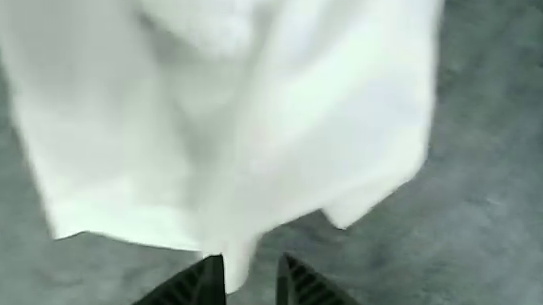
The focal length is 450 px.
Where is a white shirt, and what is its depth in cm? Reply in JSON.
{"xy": [231, 101], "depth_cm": 17.8}
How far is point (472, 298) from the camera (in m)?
0.215
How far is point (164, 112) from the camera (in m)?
0.191
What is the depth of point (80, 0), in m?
0.179
